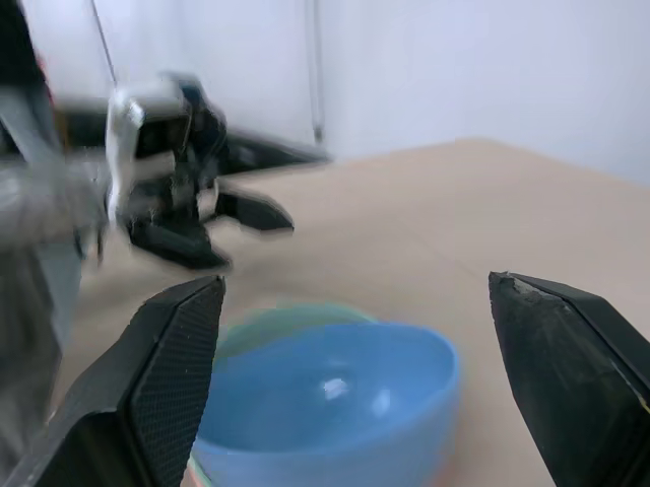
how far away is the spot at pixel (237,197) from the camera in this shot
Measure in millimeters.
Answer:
300 millimeters.
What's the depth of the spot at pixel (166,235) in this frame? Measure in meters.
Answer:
0.249 meters.
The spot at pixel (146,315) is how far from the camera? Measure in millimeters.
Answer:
74 millimeters.
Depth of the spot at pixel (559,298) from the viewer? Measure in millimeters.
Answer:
73 millimeters.
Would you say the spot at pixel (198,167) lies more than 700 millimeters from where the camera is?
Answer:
No.
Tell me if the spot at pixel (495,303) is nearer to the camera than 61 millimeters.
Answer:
No.
